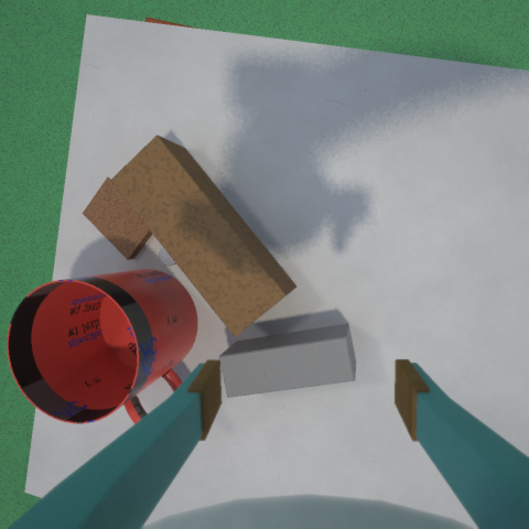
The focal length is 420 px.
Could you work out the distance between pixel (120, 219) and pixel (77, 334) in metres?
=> 0.10
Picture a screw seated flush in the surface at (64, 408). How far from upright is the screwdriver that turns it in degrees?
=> 90
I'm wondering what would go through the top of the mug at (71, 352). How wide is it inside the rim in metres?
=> 0.09
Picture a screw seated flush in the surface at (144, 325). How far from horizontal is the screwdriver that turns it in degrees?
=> 1
